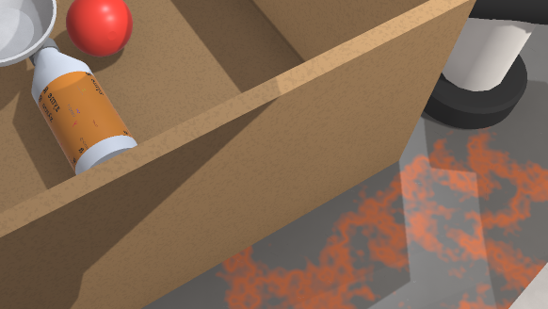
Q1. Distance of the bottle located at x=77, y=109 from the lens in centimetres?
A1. Approx. 55.6cm

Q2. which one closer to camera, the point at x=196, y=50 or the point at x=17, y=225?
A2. The point at x=17, y=225

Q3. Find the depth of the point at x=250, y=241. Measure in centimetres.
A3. Approx. 56.4cm

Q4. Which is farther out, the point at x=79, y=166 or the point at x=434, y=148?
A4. The point at x=434, y=148

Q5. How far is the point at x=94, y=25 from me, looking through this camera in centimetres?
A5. Approx. 61.1cm

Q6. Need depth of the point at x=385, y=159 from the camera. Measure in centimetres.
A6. Approx. 60.3cm

